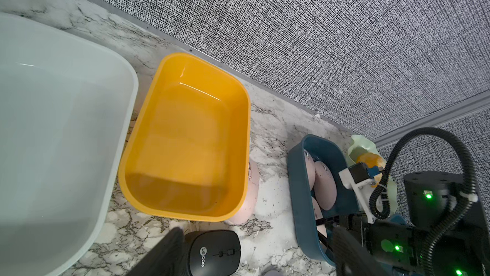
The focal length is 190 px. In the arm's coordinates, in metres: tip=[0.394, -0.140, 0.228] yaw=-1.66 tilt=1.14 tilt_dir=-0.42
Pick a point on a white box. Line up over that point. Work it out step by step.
White box: pixel (54, 133)
Where the gripper would land: (160, 248)
Error right in the picture ~ -0.150 m
Error up in the picture ~ 0.111 m
Picture right, in the arm's axes = (cos(yaw), sin(yaw)) = (cos(-1.66), sin(-1.66)) = (-0.089, -0.996)
Picture up, in the arm's axes = (-sin(yaw), cos(yaw)) = (0.996, -0.089)
Move = error right * picture right + error up * picture up = -0.150 * (-0.089, -0.996) + 0.111 * (0.996, -0.089) = (0.124, 0.140) m
Target = tip + move = (0.394, -0.140) + (0.124, 0.140) = (0.518, 0.000) m
Length of the move = sqrt(0.124**2 + 0.140**2) = 0.187 m
Lined up already (within 0.02 m)? 0.187 >= 0.02, so no
